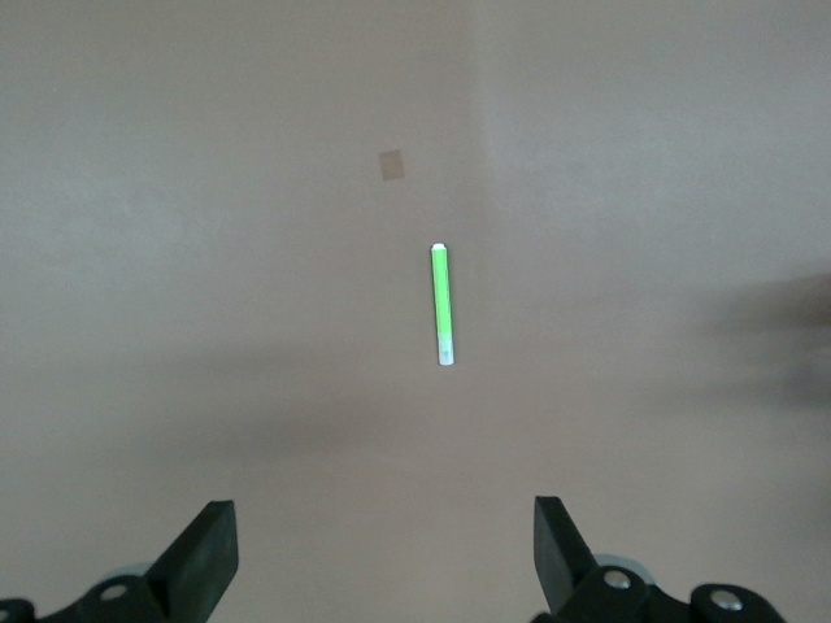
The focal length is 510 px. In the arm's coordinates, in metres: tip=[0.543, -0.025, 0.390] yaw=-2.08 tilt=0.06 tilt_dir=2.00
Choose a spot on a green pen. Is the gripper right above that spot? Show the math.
Green pen: at (442, 305)
Going straight down, the gripper lands at: (422, 324)
Gap right in the image ≈ 0.022 m
Gap up in the image ≈ 0.022 m
Image right, in the arm's axes = (cos(yaw), sin(yaw)) = (cos(-2.08), sin(-2.08)) = (-0.487, -0.873)
Image up, in the arm's axes = (-sin(yaw), cos(yaw)) = (0.873, -0.487)
Move = gap right × image right + gap up × image up = 0.022 × (-0.487, -0.873) + 0.022 × (0.873, -0.487) = (0.008, -0.030) m
Goal = tip + move = (0.543, -0.025) + (0.008, -0.030) = (0.551, -0.055) m
Length of the move = √(0.008² + (-0.030)²) = 0.031 m
Lined up (within 0.02 m)? 0.031 ≥ 0.02, so no
